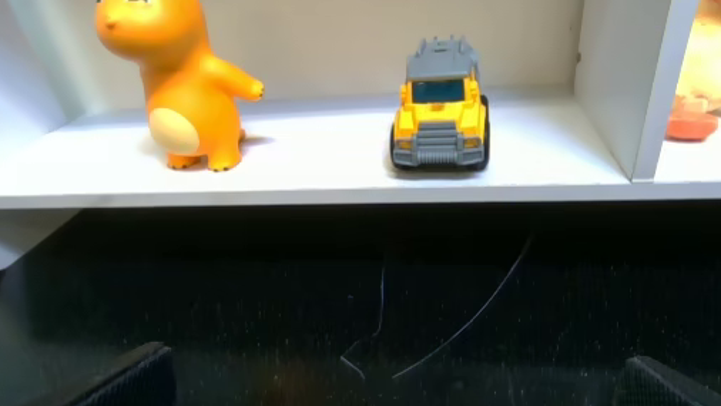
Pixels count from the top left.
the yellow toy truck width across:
5 cm
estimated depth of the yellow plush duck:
31 cm
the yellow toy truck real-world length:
8 cm
